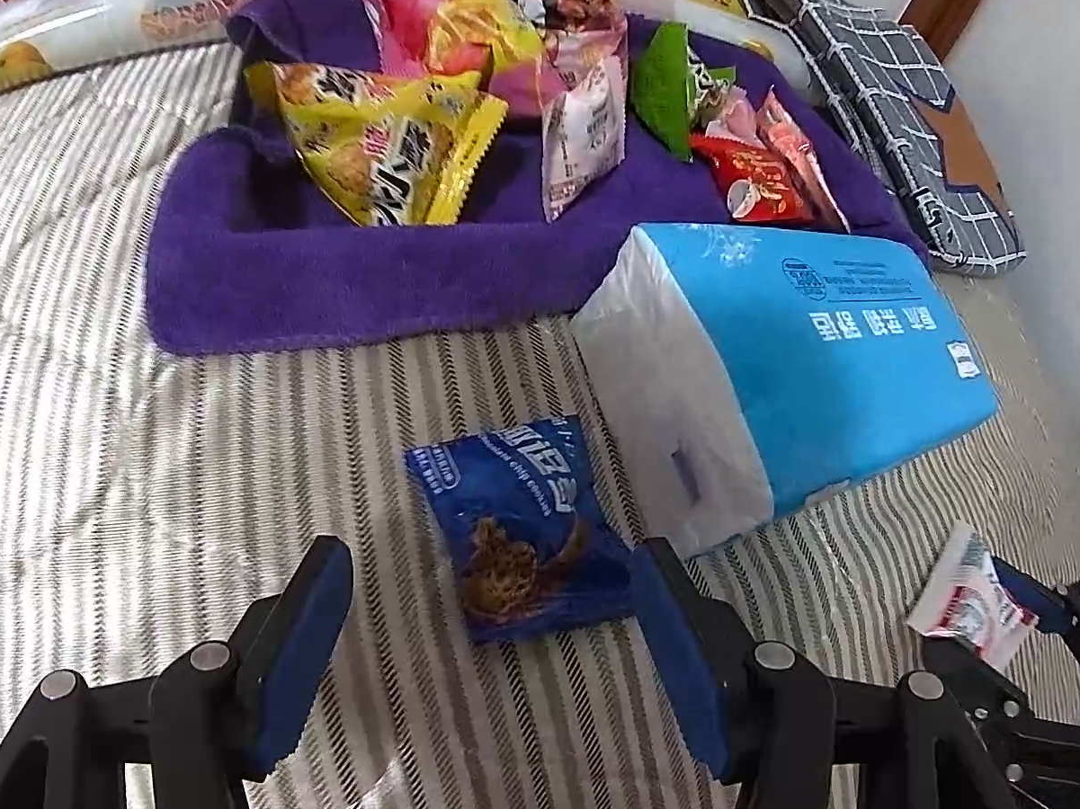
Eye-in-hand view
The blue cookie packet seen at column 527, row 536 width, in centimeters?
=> Looks like 4.2 cm.
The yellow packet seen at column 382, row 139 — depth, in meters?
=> That's 0.154 m.
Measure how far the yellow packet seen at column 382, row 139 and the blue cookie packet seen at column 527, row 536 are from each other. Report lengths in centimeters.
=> Approximately 12.4 cm.
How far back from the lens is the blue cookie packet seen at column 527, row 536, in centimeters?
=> Close to 13.8 cm.
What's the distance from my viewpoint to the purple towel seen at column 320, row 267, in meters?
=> 0.143 m or so.
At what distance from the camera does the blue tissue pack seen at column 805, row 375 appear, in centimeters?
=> Roughly 12.5 cm from the viewpoint.
